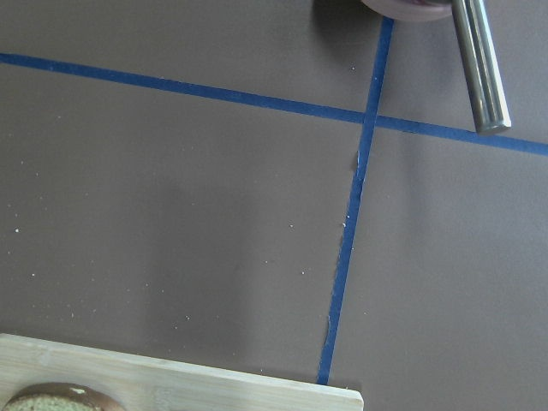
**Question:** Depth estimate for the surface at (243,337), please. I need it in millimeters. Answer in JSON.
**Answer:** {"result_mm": 355}

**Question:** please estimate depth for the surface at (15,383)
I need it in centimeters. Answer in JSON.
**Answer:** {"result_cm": 34.6}

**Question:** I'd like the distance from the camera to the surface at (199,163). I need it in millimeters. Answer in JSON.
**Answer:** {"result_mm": 354}

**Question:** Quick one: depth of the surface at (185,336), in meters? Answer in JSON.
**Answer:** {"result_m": 0.357}

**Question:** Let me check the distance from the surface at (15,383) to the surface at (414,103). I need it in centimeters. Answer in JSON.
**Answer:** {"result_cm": 42.8}

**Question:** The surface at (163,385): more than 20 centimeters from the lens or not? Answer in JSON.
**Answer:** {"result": true}

